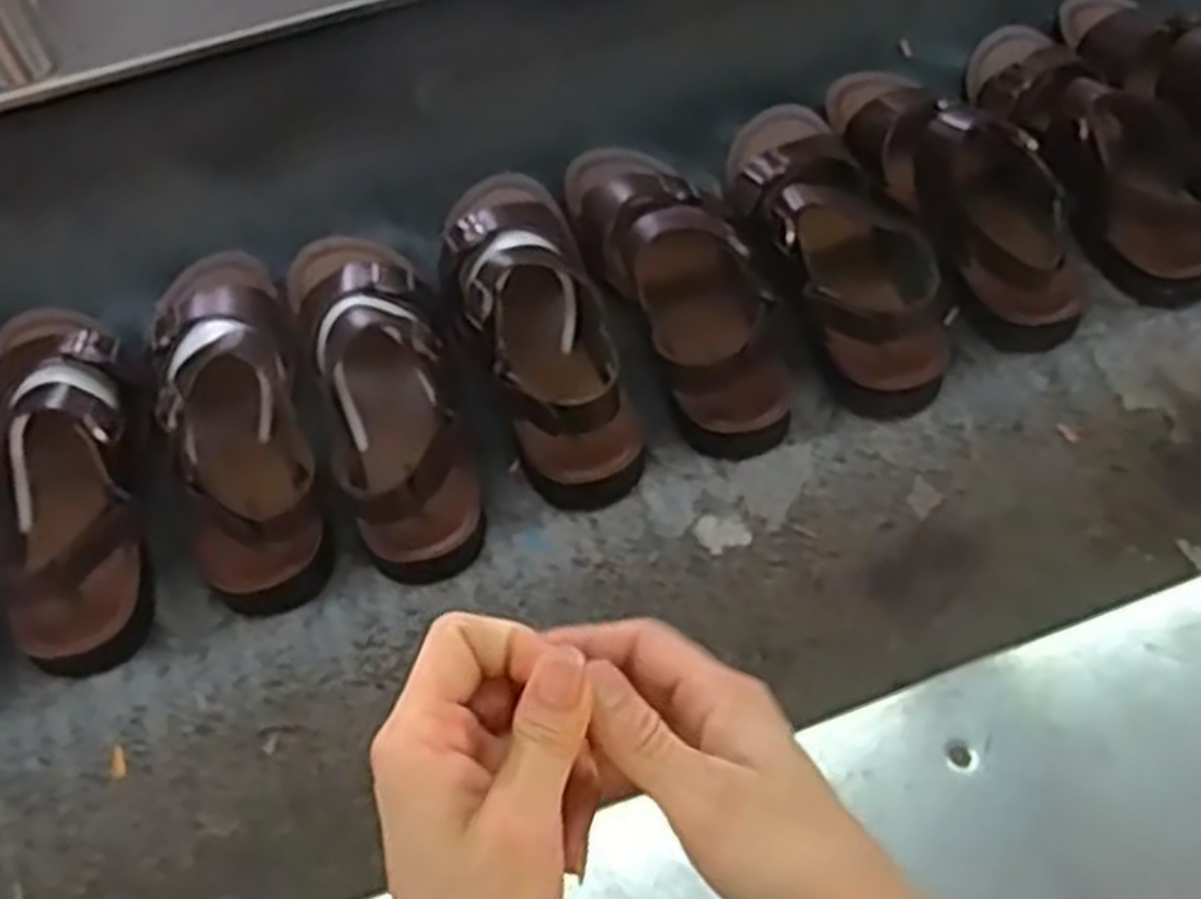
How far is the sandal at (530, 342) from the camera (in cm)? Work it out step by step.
Edges: (477, 183), (608, 503)
Real size ≈ 25.5 cm
Size in pixels = √((608 − 477)² + (503 − 183)²) = 346 px
Focal length ≈ 1130 px
Depth = focal length × real size / size in pixels = 1130 × 25.5 / 346 = 83.3 cm
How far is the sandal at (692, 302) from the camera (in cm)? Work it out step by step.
Edges: (604, 149), (772, 448)
Real size ≈ 25.9 cm
Size in pixels = √((772 − 604)² + (448 − 149)²) = 343 px
Depth = focal length × real size / size in pixels = 1130 × 25.9 / 343 = 85.3 cm
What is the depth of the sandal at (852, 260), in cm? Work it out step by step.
Edges: (763, 110), (932, 401)
Real size ≈ 25.7 cm
Size in pixels = √((932 − 763)² + (401 − 110)²) = 337 px
Depth = focal length × real size / size in pixels = 1130 × 25.7 / 337 = 86.2 cm
